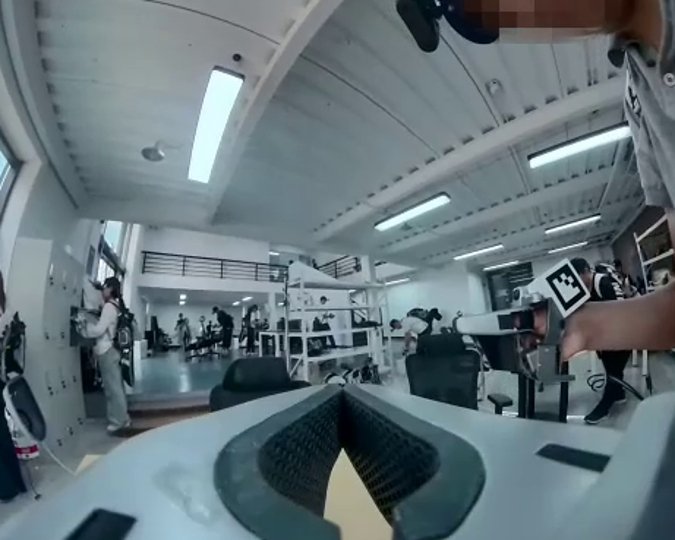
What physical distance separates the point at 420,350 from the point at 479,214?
11.084 feet

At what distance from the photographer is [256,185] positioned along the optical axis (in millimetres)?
2640

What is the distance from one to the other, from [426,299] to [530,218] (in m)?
2.980

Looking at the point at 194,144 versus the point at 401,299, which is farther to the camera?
the point at 401,299

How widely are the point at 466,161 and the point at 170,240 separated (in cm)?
655.7

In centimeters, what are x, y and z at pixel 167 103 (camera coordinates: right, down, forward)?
(-137.4, -136.7, 128.7)

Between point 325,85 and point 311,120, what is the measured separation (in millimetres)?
376

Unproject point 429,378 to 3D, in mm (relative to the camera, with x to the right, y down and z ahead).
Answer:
(658, 771, 1418)

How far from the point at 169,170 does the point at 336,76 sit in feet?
6.748

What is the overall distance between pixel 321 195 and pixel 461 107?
2.009 metres

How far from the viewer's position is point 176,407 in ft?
6.864

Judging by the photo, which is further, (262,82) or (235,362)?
(262,82)

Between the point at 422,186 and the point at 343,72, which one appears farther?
the point at 422,186

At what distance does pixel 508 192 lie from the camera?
299.2 centimetres

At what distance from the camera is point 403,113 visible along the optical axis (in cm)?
173.0

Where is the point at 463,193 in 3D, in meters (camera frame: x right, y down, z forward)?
(1.946, -1.187, 3.085)

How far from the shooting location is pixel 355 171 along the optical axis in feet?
8.388

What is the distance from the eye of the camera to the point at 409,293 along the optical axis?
539.0 centimetres

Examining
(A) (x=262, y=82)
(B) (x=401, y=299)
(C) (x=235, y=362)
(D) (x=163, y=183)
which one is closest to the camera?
(C) (x=235, y=362)

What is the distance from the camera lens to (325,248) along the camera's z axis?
14.147 feet

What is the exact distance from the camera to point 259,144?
198.5cm

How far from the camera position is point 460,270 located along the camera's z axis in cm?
470.4

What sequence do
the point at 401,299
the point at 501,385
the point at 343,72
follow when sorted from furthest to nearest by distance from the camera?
the point at 401,299
the point at 501,385
the point at 343,72
